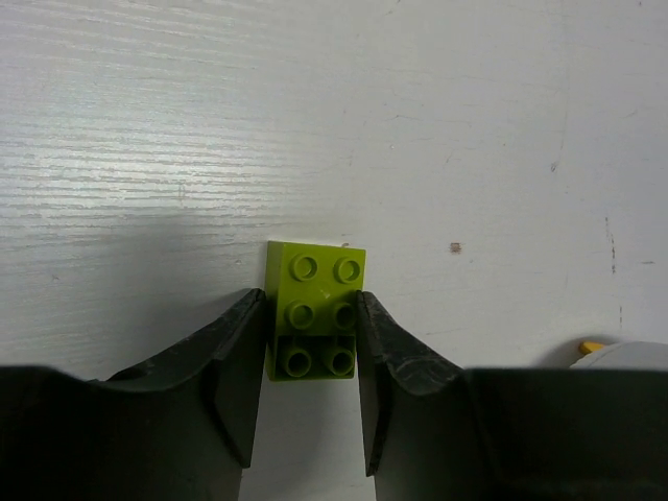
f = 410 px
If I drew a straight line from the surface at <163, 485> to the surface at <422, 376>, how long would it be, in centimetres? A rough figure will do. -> 5
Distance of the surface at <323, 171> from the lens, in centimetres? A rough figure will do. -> 16
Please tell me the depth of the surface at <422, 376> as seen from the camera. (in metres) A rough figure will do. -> 0.07
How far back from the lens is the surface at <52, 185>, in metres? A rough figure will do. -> 0.12
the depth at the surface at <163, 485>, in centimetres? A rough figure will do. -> 6
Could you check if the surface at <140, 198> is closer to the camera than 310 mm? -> Yes.
